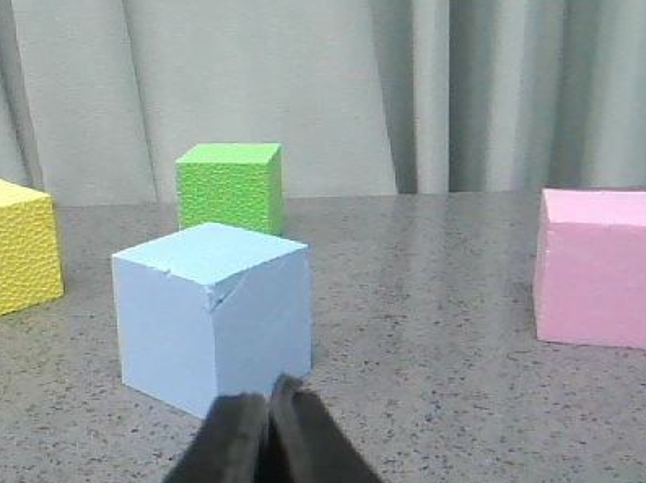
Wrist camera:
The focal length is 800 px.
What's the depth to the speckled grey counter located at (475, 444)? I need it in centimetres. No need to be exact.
30
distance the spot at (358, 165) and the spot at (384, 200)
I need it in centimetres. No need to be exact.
4
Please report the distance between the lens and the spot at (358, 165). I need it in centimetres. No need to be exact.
65
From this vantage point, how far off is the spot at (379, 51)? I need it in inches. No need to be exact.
25
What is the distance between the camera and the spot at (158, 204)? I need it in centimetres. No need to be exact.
63
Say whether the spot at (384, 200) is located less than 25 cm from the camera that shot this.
no
